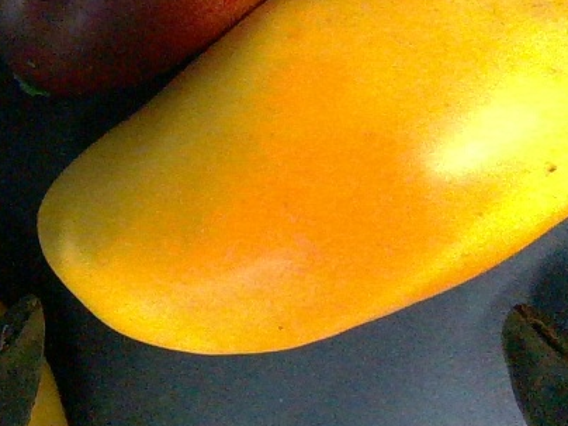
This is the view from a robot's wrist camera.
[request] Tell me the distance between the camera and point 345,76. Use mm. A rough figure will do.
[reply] 87 millimeters.
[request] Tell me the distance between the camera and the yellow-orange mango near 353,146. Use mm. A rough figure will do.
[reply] 87 millimeters.
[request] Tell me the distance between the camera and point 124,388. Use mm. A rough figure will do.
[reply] 155 millimeters.
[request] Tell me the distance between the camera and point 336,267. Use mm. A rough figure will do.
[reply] 92 millimeters.
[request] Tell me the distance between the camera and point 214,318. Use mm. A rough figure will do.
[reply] 100 millimeters.
